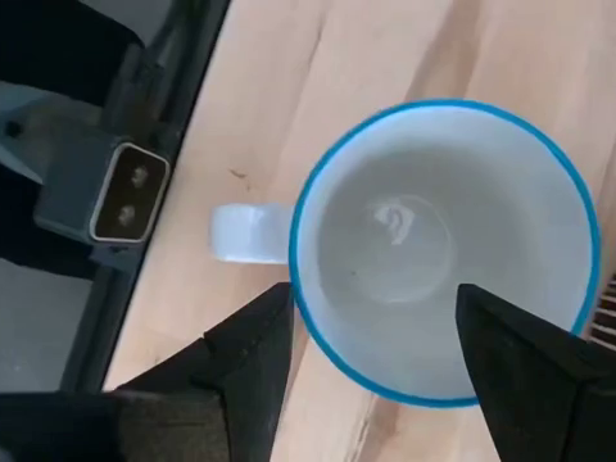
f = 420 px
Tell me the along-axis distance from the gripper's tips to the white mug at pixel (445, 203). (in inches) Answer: Approx. 2.1 inches.
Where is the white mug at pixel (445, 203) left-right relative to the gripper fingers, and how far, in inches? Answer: Right 1.2 inches.
